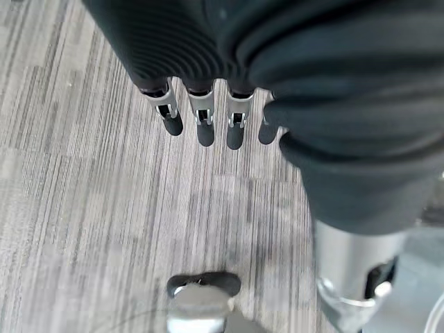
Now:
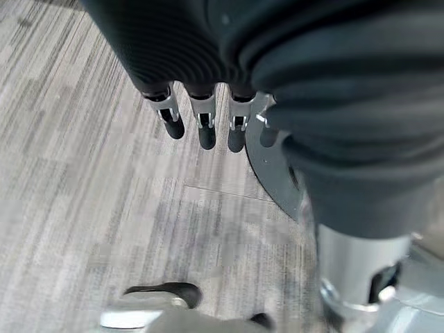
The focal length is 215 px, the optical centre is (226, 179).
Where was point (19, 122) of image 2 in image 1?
[33, 117]
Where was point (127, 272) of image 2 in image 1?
[169, 264]
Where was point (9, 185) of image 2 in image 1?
[37, 187]
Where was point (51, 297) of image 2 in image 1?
[101, 293]
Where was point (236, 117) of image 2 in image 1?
on the gripper
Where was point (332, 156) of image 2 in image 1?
on the gripper
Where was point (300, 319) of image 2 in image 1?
hidden
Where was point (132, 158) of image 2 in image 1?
[158, 149]
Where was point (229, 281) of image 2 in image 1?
[265, 265]
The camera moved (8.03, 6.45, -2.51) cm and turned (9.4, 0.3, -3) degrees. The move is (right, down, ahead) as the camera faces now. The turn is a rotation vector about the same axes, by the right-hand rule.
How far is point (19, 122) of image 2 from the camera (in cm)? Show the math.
In image 1: (33, 117)
Lens distortion: small
Corrected for the turn = (33, 117) rotated by (-9.4, -0.3, 3) degrees = (41, 144)
Disparity in x = 41 - 19 = 22 px
Pixels from centre = 41 - 226 = -185 px
Depth = (focal length * move right - pixels from centre * move ahead) / disparity = (215 * 8.03 - (-185) * (-2.51)) / 22 = (1726.45 - 464.35) / 22 = 1262.1 / 22 = 57.4 cm
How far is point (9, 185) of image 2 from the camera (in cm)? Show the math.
In image 1: (37, 187)
Lens distortion: small
Corrected for the turn = (37, 187) rotated by (-9.4, -0.3, 3) degrees = (31, 213)
Disparity in y = 213 - 185 = 28 px
Pixels from centre = 213 - 179 = 34 px
Depth = (focal length * move down - pixels from centre * move ahead) / disparity = (215 * 6.45 - 34 * (-2.51)) / 28 = (1386.75 - (-85.34)) / 28 = 1472.09 / 28 = 52.6 cm
